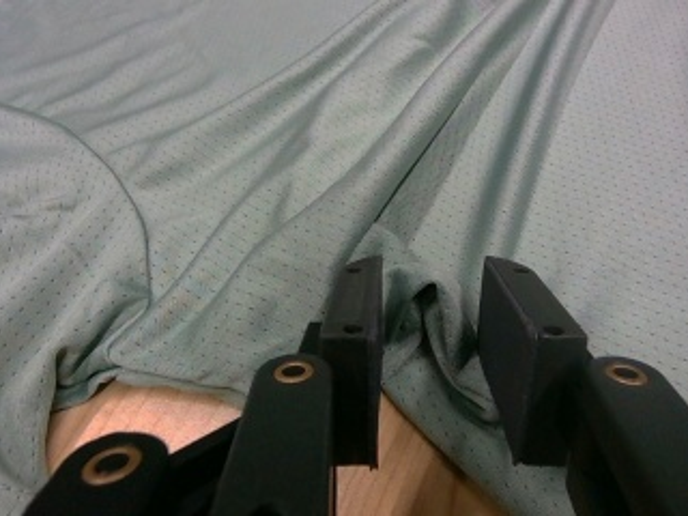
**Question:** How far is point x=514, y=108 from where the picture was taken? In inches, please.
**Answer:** 5.3 in

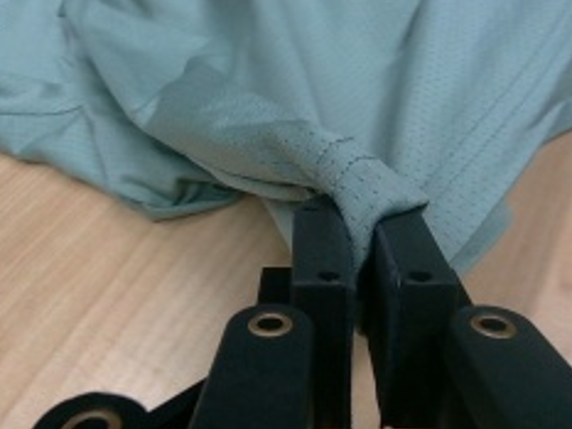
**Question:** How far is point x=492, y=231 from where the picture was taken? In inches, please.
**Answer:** 6.5 in

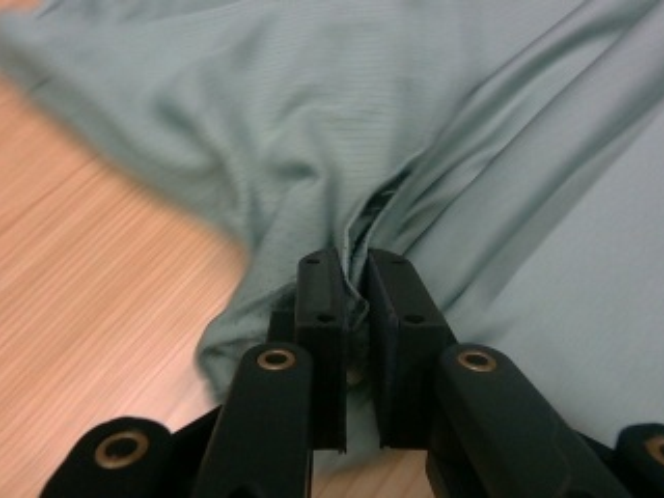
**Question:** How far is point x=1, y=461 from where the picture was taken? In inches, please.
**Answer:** 4.8 in

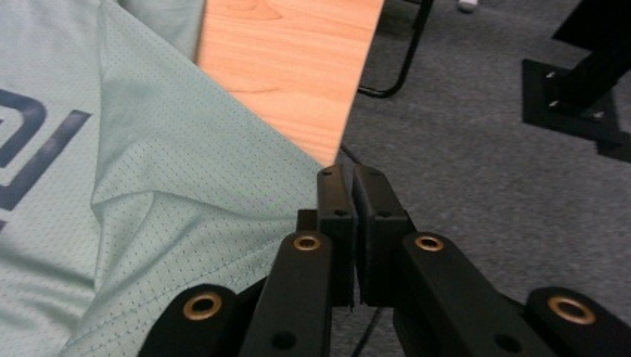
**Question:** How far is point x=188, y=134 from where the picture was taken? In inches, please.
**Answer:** 6.5 in

